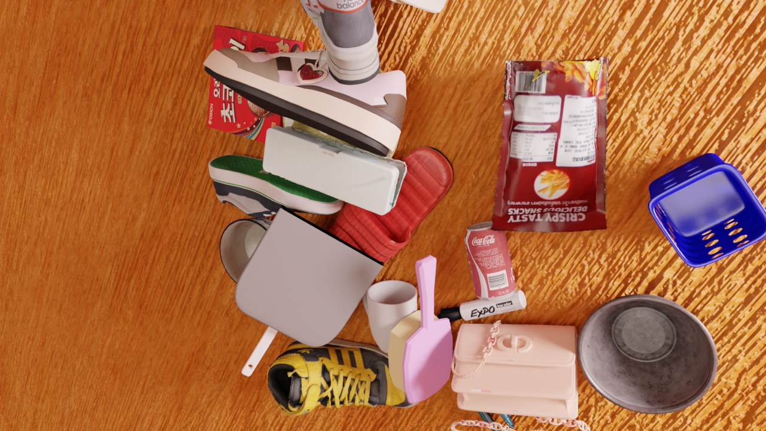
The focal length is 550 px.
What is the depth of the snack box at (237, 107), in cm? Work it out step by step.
Edges: (260, 33), (239, 136)
True size across the line of sight ≈ 15.8 cm
Apparent size = √((260 - 239)² + (136 - 33)²) = 105 px
Depth = focal length × true size / apparent size = 550 × 15.8 / 105 = 82.8 cm
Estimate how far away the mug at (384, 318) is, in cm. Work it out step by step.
Edges: (387, 280), (387, 352)
True size across the line of sight ≈ 10.6 cm
Apparent size = 352 - 280 = 72 px
Depth = focal length × true size / apparent size = 550 × 10.6 / 72 = 81.0 cm
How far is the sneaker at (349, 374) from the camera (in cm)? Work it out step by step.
Edges: (268, 371), (414, 404)
True size across the line of sight ≈ 22.5 cm
Apparent size = √((414 - 268)² + (404 - 371)²) = 150 px
Depth = focal length × true size / apparent size = 550 × 22.5 / 150 = 82.5 cm
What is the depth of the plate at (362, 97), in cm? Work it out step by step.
Edges: (283, 115), (403, 115)
True size across the line of sight ≈ 17.0 cm
Apparent size = 403 - 283 = 120 px
Depth = focal length × true size / apparent size = 550 × 17.0 / 120 = 77.9 cm
